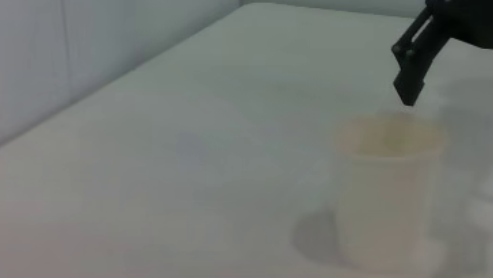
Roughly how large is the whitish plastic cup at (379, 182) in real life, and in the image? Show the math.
Actual span ≈ 9.7 cm
Opposite edges: (359, 267), (397, 113)
Apparent span = √((397 - 359)² + (267 - 113)²) = 159 px
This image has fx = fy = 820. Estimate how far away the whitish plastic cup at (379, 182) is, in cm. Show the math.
Depth = focal length · actual span / apparent span = 820 · 9.7 / 159 = 50.0 cm
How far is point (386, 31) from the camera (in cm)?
97.1
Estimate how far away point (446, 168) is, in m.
0.632
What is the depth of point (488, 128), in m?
0.705
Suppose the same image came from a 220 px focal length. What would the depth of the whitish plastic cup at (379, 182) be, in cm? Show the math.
Depth = focal length · actual span / apparent span = 220 · 9.7 / 159 = 13.4 cm
